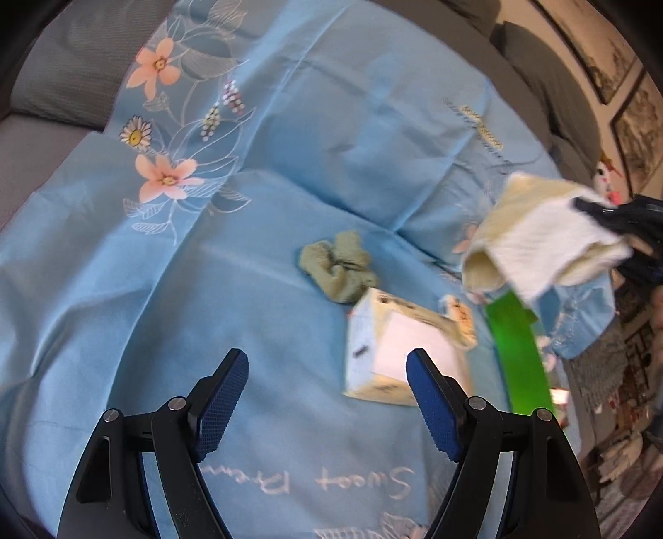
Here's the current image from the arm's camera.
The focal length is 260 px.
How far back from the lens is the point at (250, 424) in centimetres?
15.2 cm or so.
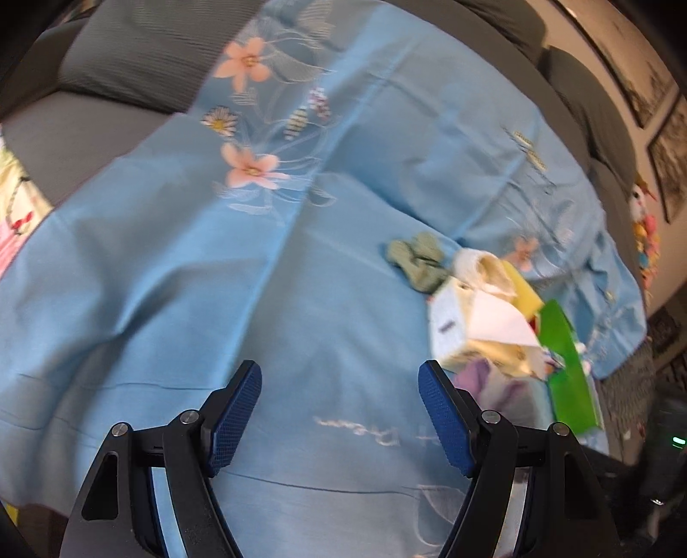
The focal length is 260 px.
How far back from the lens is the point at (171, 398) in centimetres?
12.3 cm or so.
